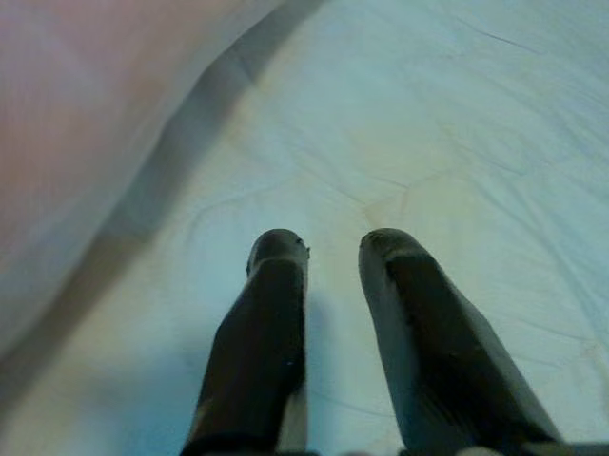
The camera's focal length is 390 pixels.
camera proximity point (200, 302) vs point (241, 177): Point (200, 302).
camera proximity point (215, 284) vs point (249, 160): Point (215, 284).
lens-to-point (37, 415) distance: 13.0 centimetres.
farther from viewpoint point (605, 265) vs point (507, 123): Point (507, 123).
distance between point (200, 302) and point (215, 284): 1.0 centimetres.
